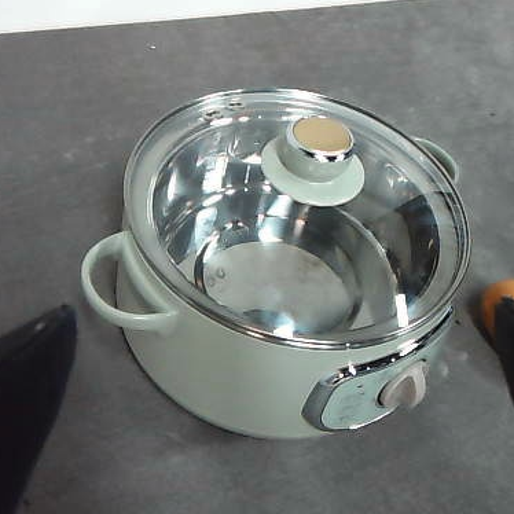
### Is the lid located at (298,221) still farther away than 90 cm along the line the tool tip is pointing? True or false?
false

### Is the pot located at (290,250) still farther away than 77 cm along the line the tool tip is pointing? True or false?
false

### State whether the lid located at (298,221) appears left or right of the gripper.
right

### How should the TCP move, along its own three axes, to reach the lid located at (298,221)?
right by 1.1 cm, down by 14.2 cm, forward by 39.1 cm

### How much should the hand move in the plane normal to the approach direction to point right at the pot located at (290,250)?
right by 0.4 cm, down by 16.4 cm

